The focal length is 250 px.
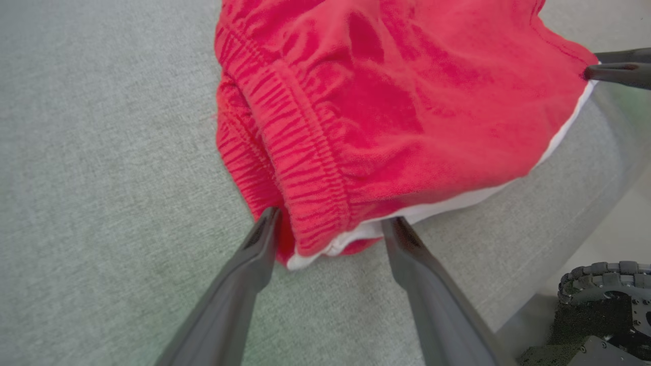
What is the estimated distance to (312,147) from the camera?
8.2 centimetres

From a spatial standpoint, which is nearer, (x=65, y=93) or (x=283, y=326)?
(x=283, y=326)

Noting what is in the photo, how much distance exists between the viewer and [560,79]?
175mm

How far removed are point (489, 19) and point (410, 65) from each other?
9.4 centimetres

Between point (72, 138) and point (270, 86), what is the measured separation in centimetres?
10.2

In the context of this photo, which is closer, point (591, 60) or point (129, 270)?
point (129, 270)

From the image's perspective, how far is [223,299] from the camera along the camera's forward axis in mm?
63

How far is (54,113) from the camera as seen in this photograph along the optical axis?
119mm

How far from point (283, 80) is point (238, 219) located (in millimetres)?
61

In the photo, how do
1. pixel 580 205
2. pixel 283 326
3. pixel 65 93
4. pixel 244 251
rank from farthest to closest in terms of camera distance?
pixel 580 205 → pixel 65 93 → pixel 283 326 → pixel 244 251

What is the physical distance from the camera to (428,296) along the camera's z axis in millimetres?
65

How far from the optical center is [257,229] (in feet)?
0.290

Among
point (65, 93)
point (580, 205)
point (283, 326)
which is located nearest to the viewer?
point (283, 326)

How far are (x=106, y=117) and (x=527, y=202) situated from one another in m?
0.240

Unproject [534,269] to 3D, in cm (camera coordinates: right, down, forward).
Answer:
(12.6, 5.6, 14.5)

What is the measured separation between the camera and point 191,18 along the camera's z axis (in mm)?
156

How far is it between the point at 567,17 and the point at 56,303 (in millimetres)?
403

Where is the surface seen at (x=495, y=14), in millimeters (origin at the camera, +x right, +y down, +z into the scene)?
(127, -119, 178)

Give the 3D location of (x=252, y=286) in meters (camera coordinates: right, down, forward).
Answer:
(-0.021, 0.032, 0.073)

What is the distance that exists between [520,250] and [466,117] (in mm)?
85

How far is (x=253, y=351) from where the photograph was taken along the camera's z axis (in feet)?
0.319

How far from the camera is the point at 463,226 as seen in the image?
13.7 cm

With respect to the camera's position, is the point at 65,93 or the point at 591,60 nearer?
the point at 65,93
